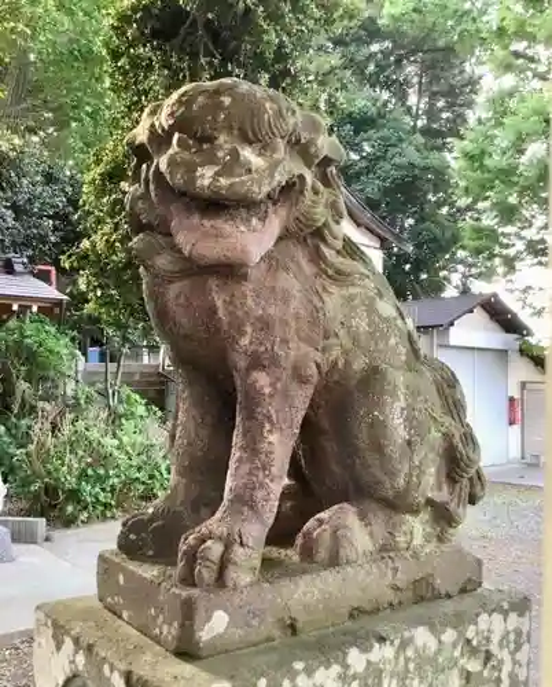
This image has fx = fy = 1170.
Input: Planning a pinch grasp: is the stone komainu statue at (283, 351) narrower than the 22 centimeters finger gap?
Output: no
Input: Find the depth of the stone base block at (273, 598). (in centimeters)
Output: 190.9 centimeters
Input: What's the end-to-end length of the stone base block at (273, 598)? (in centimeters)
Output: 62.0 centimeters
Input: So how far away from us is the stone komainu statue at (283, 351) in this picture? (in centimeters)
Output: 198.2 centimeters
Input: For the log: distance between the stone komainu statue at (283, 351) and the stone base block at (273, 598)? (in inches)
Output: 16.1 inches
